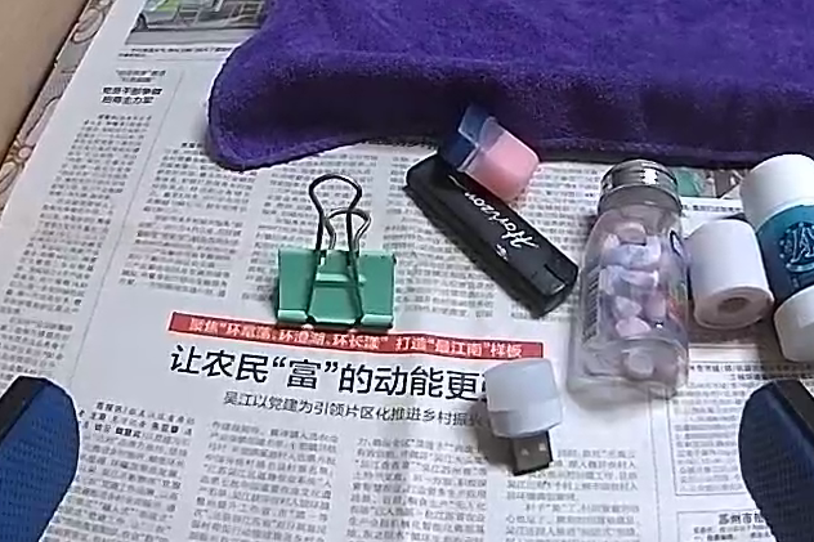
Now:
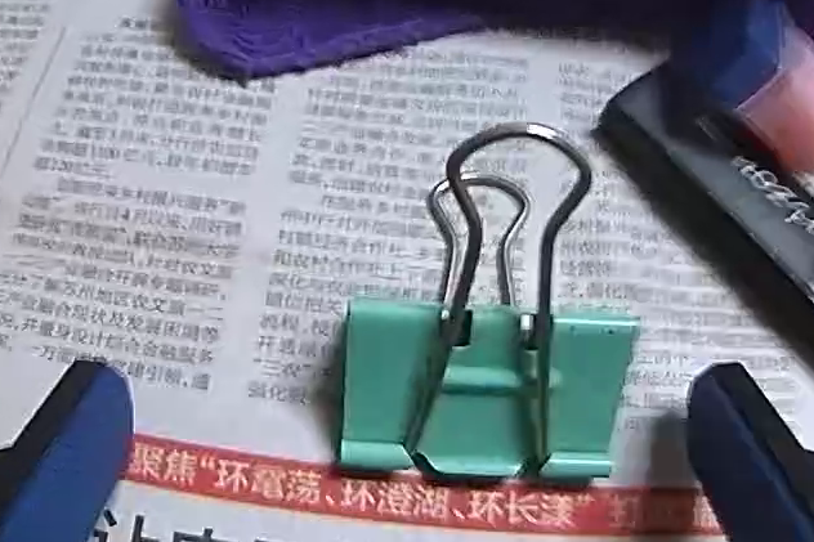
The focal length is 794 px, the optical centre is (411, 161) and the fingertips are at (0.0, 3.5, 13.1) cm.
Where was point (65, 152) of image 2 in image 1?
[158, 203]
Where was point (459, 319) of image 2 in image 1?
[319, 253]
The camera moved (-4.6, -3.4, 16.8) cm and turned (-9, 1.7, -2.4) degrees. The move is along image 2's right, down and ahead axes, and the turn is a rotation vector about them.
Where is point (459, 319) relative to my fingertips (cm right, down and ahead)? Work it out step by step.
Same point in image 1: (319, 253)
Lens distortion: small
Without the rotation = (319, 253) rotated by (9, -1.7, 2.4) degrees = (294, 124)
Parallax in y = 124 − 319 = -195 px
Pixels from centre = 124 − 161 = -37 px
Depth = (focal length × move down − pixels from centre × move ahead) / parallax = (794 × (-3.4) − (-37) × 16.8) / (-195) = (-2699.6 − (-621.6)) / (-195) = -2078 / (-195) = 10.7 cm
Right of the camera = (x − centre x) × depth / focal length = (459 − 411) × 10.7 / 794 = 0.6 cm
Down from the camera = (y − centre y) × depth / focal length = (319 − 161) × 10.7 / 794 = 2.1 cm
Offset = (right, down, depth) − fingertips = (0.6, 2.1, 10.7) − (0.0, 3.5, 13.1) = (0.6, -1.4, -2.4) cm
Between the fingers? no
